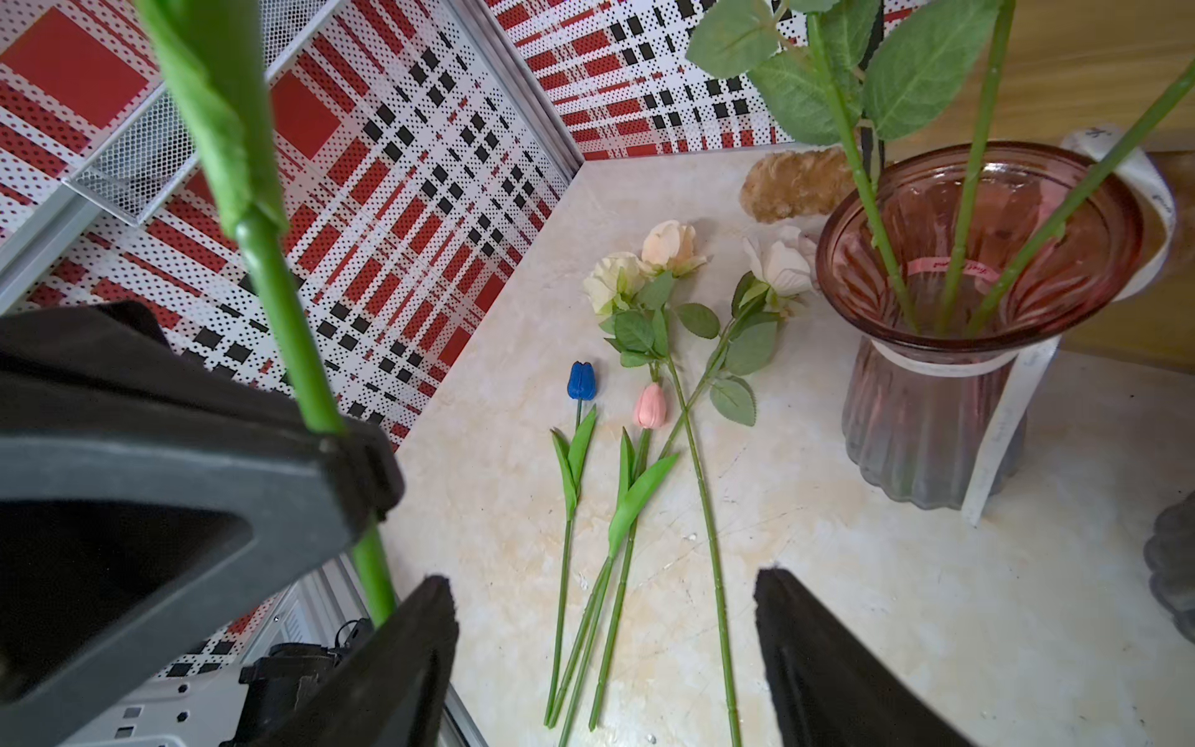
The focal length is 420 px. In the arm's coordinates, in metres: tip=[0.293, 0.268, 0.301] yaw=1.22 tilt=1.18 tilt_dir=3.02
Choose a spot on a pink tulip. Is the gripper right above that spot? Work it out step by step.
Pink tulip: pixel (653, 403)
Where the gripper would land: (806, 682)
Error right in the image ~ -0.081 m
Error up in the image ~ 0.218 m
Image right, in the arm's axes = (cos(yaw), sin(yaw)) = (cos(1.22), sin(1.22)) = (0.344, 0.939)
Image up, in the arm's axes = (-sin(yaw), cos(yaw)) = (-0.939, 0.344)
Move = error right * image right + error up * image up = -0.081 * (0.344, 0.939) + 0.218 * (-0.939, 0.344) = (-0.233, -0.001) m
New position = tip + move = (0.293, 0.268) + (-0.233, -0.001) = (0.060, 0.267) m
Distance to move = sqrt((-0.233)**2 + (-0.001)**2) = 0.233 m
Lined up (within 0.02 m)? 0.233 >= 0.02, so no
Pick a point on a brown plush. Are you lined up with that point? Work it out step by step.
Brown plush: pixel (794, 182)
Where the gripper would land: (806, 682)
Error right in the image ~ 0.104 m (as if seen from straight overhead; perspective puts the point's pixel left of the landing spot)
Error up in the image ~ 0.360 m
Image right, in the arm's axes = (cos(yaw), sin(yaw)) = (cos(1.22), sin(1.22)) = (0.344, 0.939)
Image up, in the arm's axes = (-sin(yaw), cos(yaw)) = (-0.939, 0.344)
Move = error right * image right + error up * image up = 0.104 * (0.344, 0.939) + 0.360 * (-0.939, 0.344) = (-0.302, 0.221) m
New position = tip + move = (0.293, 0.268) + (-0.302, 0.221) = (-0.009, 0.489) m
Distance to move = sqrt((-0.302)**2 + 0.221**2) = 0.374 m
Lined up (within 0.02 m)? 0.374 >= 0.02, so no
